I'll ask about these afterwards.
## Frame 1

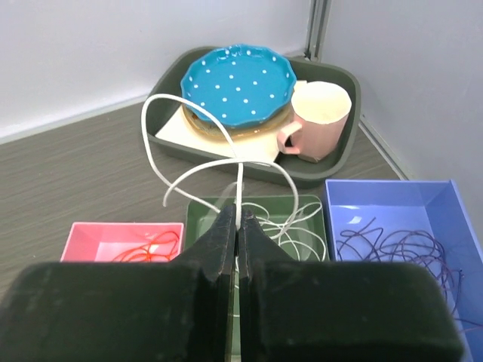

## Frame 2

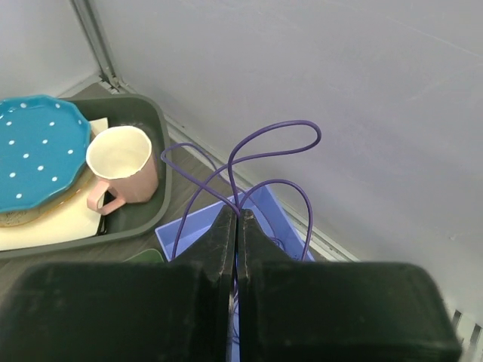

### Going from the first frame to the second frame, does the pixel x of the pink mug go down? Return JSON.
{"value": "yes"}

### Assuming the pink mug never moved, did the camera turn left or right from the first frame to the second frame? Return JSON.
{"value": "right"}

